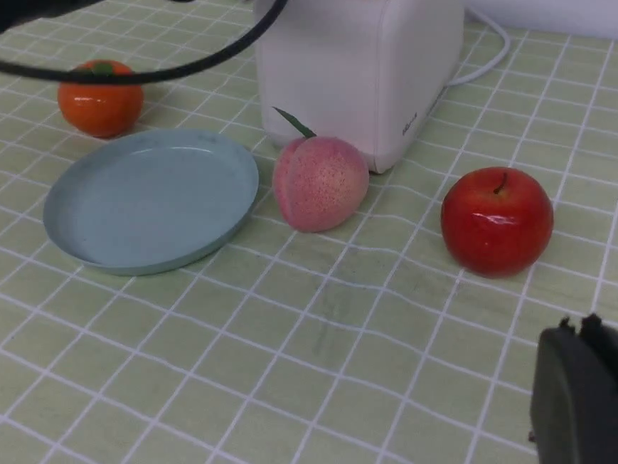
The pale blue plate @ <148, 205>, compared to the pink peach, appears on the left side in the image.
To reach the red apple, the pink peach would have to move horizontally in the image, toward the right.
